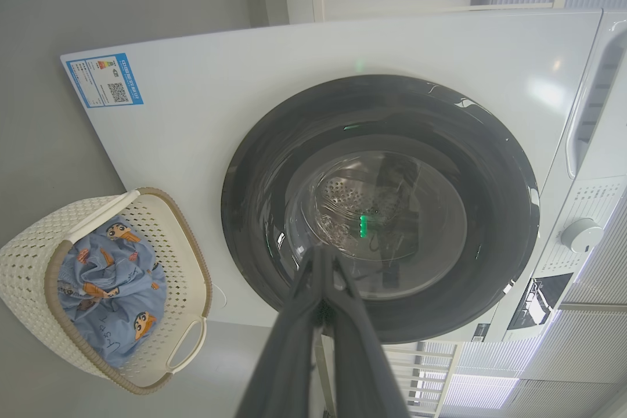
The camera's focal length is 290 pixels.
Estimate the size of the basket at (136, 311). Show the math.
Physical size ≈ 30.9 cm
Opposite edges: (56, 211), (182, 368)
Size in pixels = sqrt((182 - 56)^2 + (368 - 211)^2) = 201 px
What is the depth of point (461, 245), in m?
0.479
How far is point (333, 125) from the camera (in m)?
0.386
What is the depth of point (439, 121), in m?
0.363
